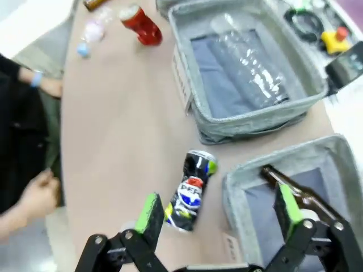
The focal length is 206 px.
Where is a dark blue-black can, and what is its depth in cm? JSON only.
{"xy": [190, 191], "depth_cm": 30.9}
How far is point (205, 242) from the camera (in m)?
0.331
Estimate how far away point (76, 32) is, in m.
0.535
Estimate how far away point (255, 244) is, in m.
0.310
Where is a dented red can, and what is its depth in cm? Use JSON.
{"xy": [140, 23], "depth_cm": 36.7}
